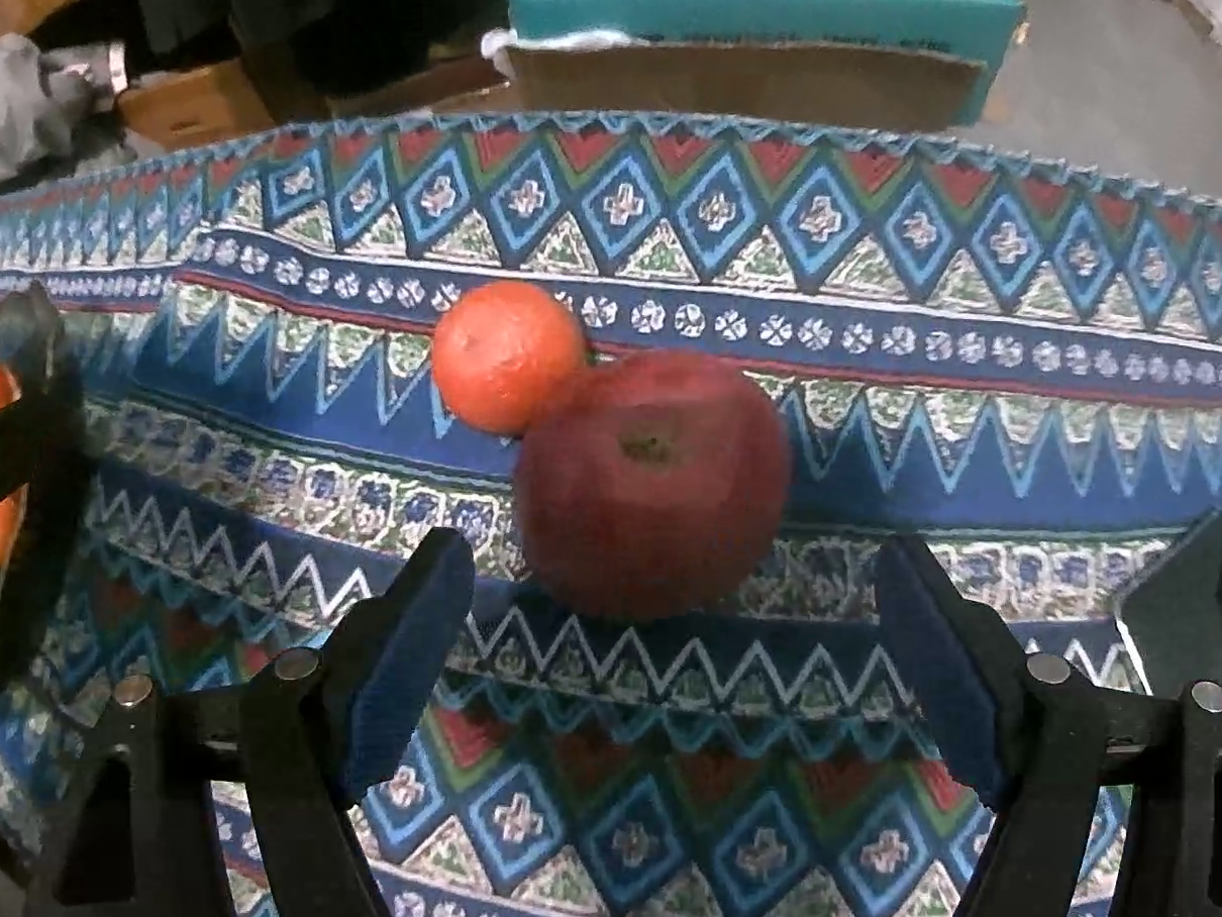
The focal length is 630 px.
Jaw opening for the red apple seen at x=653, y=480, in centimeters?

6.4 cm

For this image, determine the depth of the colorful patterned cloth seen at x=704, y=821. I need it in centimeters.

14.5 cm

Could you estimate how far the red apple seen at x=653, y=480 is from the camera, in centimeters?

13.3 cm

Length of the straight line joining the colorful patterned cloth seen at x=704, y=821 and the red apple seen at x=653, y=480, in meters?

0.105 m

